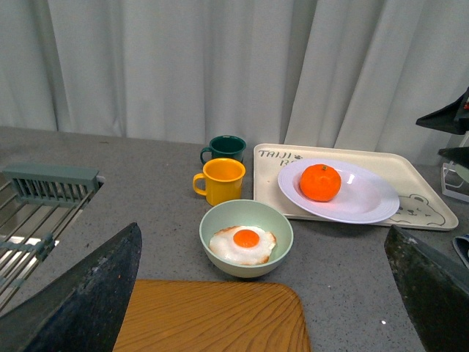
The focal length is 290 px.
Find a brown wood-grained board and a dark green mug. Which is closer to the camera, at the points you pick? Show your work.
Brown wood-grained board: pixel (212, 320), depth ~ 34.8 cm
Dark green mug: pixel (225, 149), depth ~ 63.9 cm
Depths: 34.8 < 63.9
Answer: brown wood-grained board
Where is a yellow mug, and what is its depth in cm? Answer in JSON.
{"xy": [219, 181], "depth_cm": 50.5}
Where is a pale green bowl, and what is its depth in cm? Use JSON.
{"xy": [246, 270], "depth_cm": 37.5}
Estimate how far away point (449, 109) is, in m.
0.414
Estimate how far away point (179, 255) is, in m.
0.446
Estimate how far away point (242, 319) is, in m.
0.350
